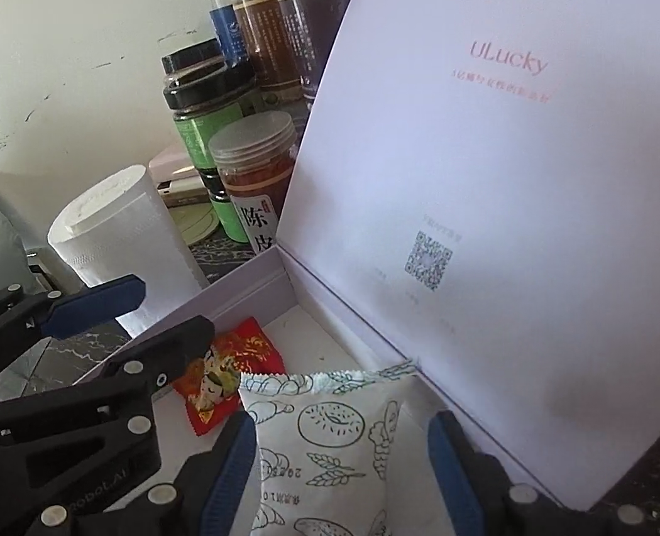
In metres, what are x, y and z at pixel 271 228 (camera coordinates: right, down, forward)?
(-0.041, -0.028, 0.272)

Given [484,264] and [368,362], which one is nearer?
[484,264]

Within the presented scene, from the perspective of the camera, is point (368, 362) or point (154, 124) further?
point (154, 124)

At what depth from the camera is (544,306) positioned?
0.387 feet

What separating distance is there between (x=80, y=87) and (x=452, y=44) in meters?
0.502

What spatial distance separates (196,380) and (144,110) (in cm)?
37.3

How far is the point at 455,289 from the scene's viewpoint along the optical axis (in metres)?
0.147

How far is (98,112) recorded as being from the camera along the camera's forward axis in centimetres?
43.7

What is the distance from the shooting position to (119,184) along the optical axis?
0.217 m

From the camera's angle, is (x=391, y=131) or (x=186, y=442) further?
(x=186, y=442)

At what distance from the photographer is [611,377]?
0.097 metres

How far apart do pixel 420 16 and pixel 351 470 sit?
20.4 cm

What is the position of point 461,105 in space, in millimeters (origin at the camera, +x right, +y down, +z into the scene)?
(51, -67, 140)

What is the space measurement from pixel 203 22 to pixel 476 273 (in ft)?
1.255

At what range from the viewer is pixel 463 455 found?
86mm

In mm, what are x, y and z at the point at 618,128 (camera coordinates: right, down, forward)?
(91, -49, 93)

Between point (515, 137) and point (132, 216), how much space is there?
0.627 ft

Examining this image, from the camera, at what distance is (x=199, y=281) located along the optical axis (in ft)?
0.807

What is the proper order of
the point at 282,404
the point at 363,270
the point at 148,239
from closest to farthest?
1. the point at 282,404
2. the point at 363,270
3. the point at 148,239

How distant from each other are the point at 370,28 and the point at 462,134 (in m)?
0.089

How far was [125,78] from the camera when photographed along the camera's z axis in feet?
1.298

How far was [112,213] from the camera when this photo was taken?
198 mm

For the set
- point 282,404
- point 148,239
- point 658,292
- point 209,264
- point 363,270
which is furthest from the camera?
point 209,264
